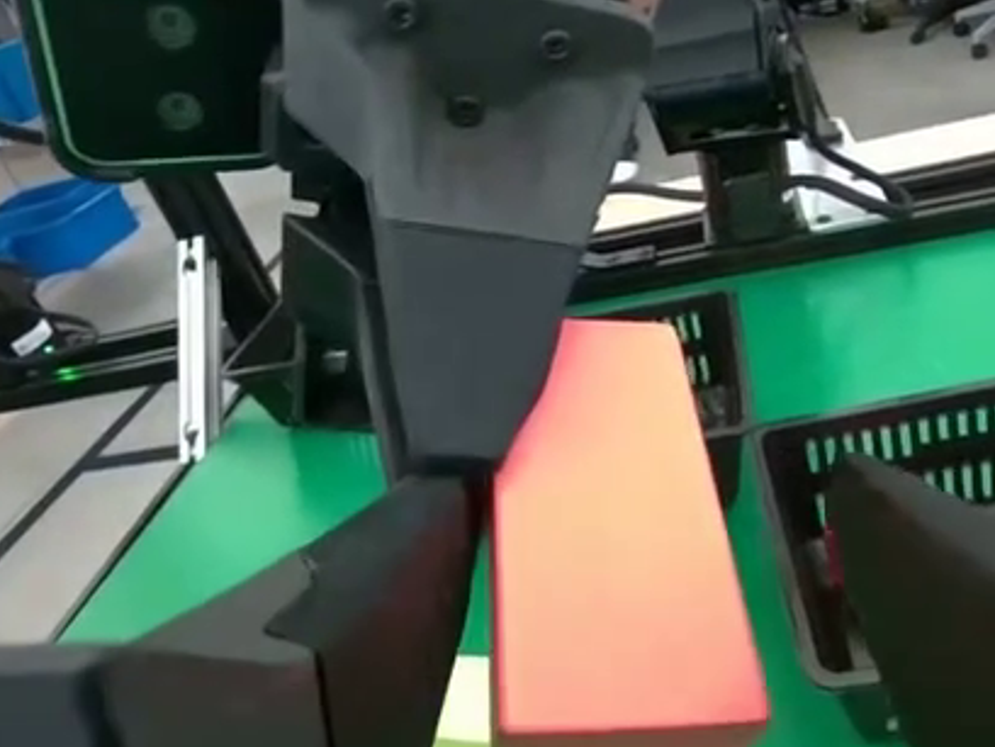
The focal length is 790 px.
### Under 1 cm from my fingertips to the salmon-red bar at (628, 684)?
No.

